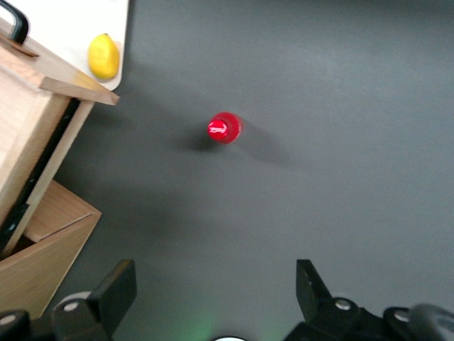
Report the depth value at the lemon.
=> ~20.0 inches.
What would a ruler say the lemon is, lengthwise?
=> ~3.3 inches.
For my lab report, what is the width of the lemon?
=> ~2.3 inches.
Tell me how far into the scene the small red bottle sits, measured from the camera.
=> ~14.5 inches.
